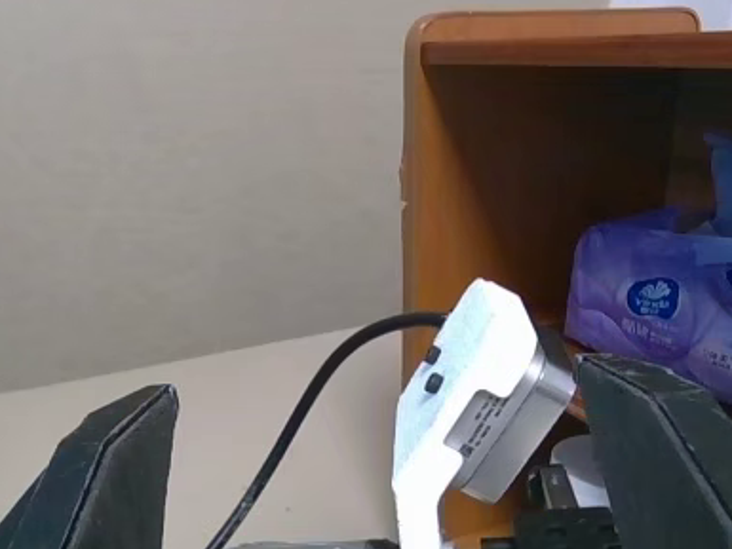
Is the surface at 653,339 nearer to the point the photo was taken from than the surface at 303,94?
yes
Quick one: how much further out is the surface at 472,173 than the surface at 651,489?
0.337 m
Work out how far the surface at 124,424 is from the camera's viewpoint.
0.088 m
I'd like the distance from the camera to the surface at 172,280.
0.792 m
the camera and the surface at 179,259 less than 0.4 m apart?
no
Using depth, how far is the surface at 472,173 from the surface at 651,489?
0.347 m
